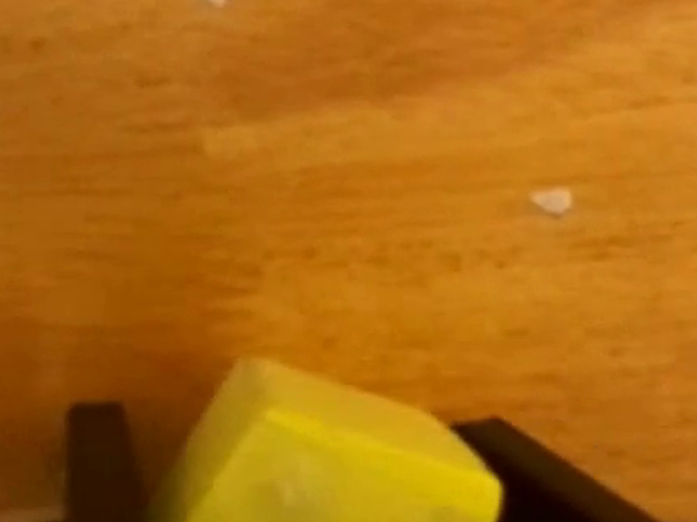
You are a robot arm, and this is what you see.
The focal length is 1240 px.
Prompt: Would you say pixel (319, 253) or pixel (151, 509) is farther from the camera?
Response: pixel (319, 253)

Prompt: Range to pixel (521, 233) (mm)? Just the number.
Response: 172

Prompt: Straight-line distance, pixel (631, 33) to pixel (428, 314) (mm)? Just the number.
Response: 43

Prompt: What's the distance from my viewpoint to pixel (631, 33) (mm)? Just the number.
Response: 172

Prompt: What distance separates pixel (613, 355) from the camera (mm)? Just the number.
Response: 173

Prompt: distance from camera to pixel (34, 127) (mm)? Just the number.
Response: 166

